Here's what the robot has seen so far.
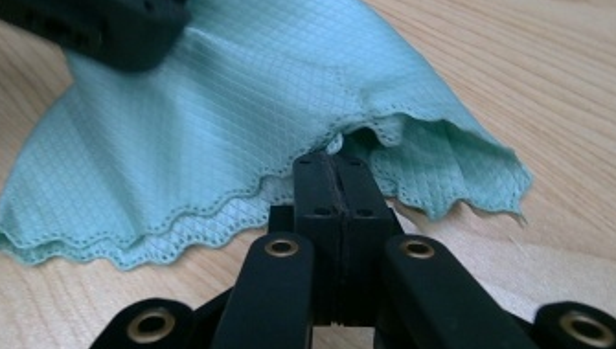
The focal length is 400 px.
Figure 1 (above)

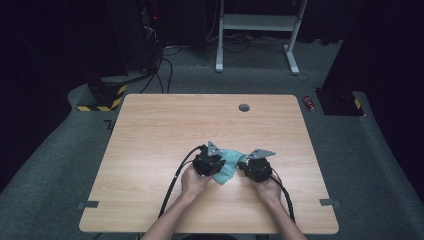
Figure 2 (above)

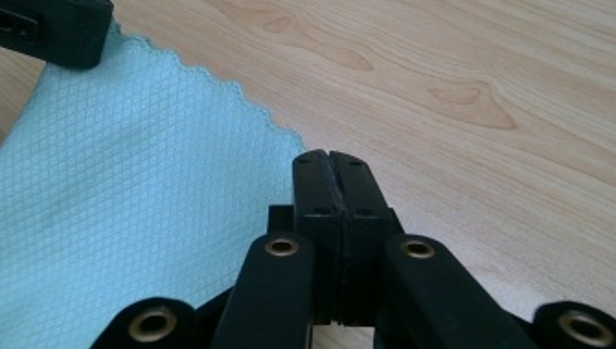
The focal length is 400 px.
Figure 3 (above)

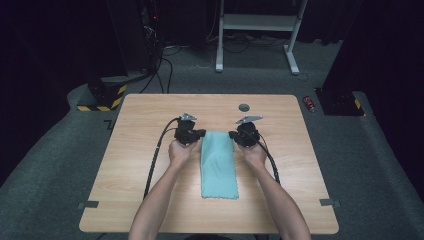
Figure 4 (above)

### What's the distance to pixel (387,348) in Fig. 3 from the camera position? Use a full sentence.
Pixel (387,348) in Fig. 3 lies at roughly 7.3 cm from the camera.

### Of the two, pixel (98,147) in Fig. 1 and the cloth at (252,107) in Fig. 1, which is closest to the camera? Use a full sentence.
In the comparison between pixel (98,147) in Fig. 1 and the cloth at (252,107) in Fig. 1, the closer to the camera is the cloth at (252,107) in Fig. 1.

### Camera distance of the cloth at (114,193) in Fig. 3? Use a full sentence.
The distance from the camera to the cloth at (114,193) in Fig. 3 is 12.0 cm.

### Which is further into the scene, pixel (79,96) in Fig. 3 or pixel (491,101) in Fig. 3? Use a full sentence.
In terms of distance to the camera, between pixel (79,96) in Fig. 3 and pixel (491,101) in Fig. 3 the larger belongs to pixel (491,101) in Fig. 3.

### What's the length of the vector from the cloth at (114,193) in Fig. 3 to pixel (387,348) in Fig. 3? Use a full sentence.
The real-world distance between the cloth at (114,193) in Fig. 3 and pixel (387,348) in Fig. 3 is approximately 9.1 cm.

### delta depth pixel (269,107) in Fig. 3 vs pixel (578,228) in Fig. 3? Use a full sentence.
Relative to the camera, pixel (269,107) in Fig. 3 is deeper than pixel (578,228) in Fig. 3 by 3.8 cm.

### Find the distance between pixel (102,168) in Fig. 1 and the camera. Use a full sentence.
The distance from the camera to pixel (102,168) in Fig. 1 comes out to 12.4 cm.

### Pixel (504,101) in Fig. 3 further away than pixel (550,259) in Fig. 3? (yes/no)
Yes

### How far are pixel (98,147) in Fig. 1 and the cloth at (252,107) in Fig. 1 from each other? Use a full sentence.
The cloth at (252,107) in Fig. 1 lies at a distance from pixel (98,147) in Fig. 1 of about 6.0 cm.

